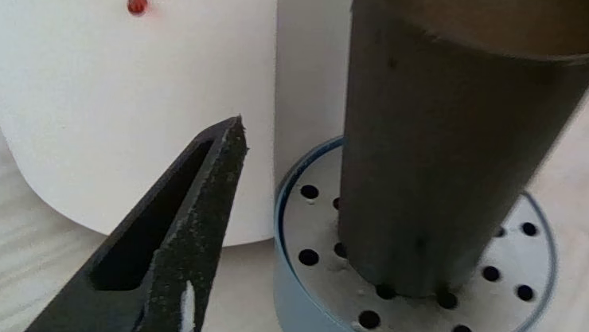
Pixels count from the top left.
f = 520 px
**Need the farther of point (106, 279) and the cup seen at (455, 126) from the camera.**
The cup seen at (455, 126).

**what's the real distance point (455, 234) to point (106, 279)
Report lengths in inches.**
4.2in.

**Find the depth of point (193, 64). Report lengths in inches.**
6.9in.

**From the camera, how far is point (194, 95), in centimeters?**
18.4cm.

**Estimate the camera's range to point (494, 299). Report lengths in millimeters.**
189mm.

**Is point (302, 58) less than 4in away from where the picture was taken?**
No.

